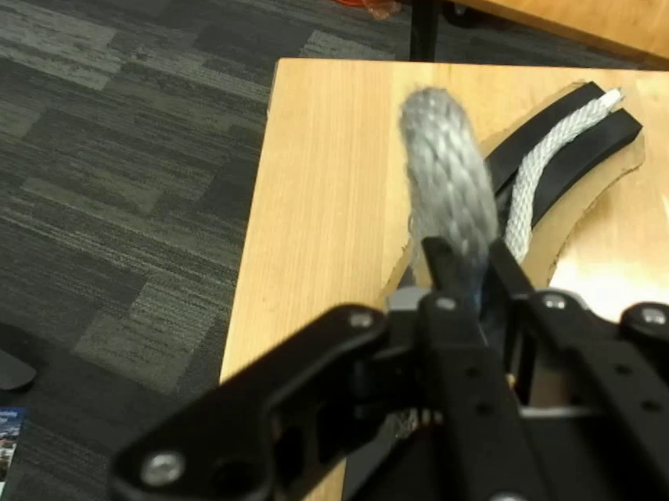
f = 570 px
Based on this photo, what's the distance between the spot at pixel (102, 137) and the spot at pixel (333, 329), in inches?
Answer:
70.1 inches
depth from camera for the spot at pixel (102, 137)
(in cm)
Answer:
172.8 centimeters
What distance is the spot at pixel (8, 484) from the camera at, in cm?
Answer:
126.4 centimeters
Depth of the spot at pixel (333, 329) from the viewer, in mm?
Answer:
115 millimeters
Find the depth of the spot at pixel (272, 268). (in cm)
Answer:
51.3 centimeters
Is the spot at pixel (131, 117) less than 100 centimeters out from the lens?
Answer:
no
